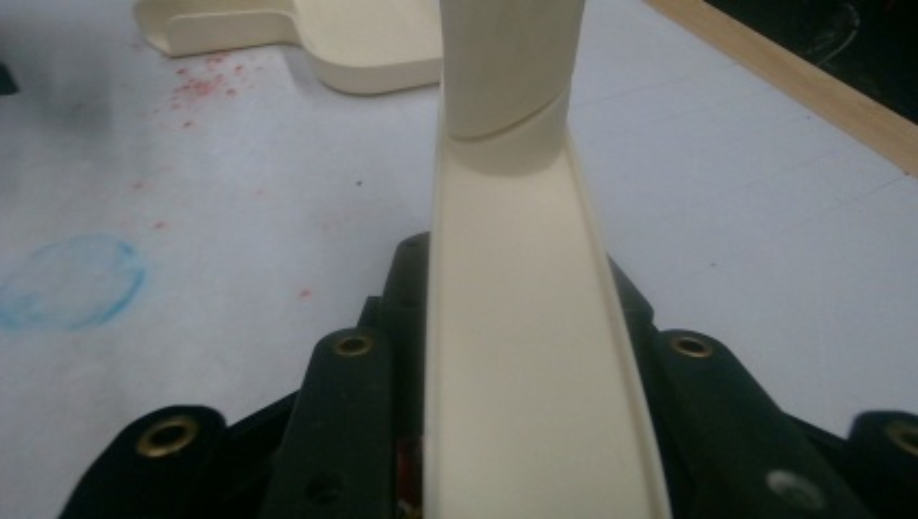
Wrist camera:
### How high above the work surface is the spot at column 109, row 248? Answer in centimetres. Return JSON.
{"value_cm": 0.0}

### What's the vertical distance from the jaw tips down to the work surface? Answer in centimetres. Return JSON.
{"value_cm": 6.2}

